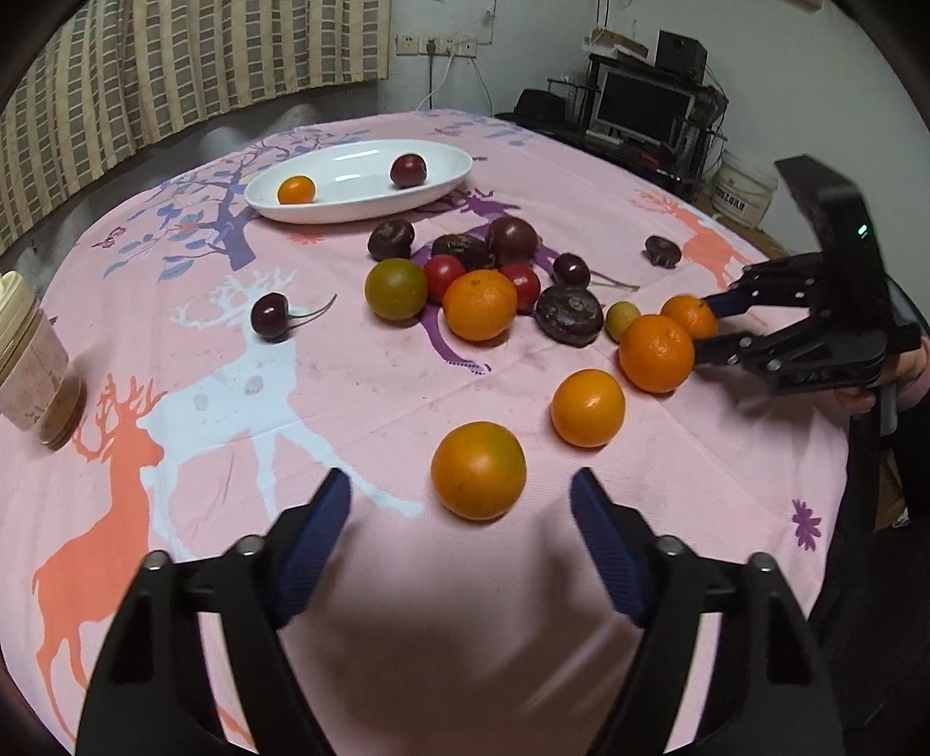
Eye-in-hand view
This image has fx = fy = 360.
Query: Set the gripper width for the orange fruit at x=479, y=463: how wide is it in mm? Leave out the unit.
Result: 35
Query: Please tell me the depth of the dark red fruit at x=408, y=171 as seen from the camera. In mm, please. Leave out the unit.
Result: 320
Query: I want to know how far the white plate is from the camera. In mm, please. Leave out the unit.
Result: 375
